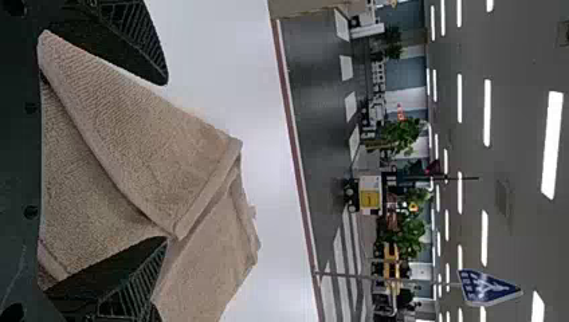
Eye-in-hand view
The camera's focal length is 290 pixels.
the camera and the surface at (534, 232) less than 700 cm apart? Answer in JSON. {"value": true}
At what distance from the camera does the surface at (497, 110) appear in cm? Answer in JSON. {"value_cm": 501}
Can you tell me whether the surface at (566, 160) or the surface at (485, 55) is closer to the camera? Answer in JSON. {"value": "surface at (566, 160)"}
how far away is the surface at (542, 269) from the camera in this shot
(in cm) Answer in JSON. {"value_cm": 370}
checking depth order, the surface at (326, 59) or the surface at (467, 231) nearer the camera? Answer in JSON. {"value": "surface at (326, 59)"}
